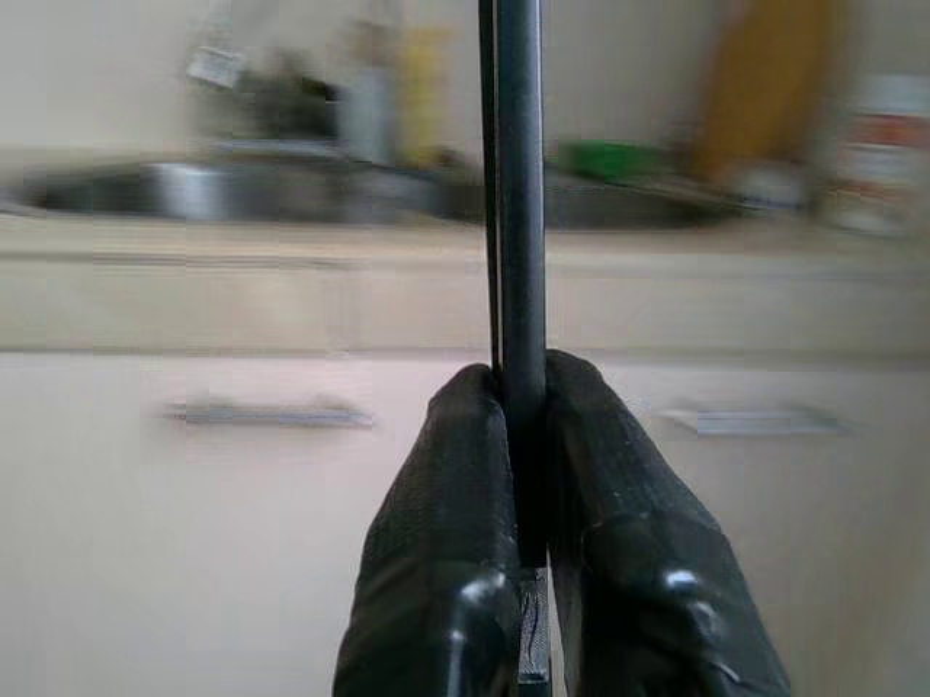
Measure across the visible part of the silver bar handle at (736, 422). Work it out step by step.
Real size: about 15.0 cm
Edges: (673, 422), (842, 422)
Size in the image = 842 - 673 = 169 px
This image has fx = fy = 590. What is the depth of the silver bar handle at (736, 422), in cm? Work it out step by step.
Depth = focal length * real size / size in the image = 590 * 15.0 / 169 = 52.4 cm
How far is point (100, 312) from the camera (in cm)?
44.9
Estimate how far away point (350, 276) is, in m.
0.445
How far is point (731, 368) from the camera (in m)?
0.490
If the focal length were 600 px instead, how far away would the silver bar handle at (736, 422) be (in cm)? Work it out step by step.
Depth = focal length * real size / size in the image = 600 * 15.0 / 169 = 53.3 cm
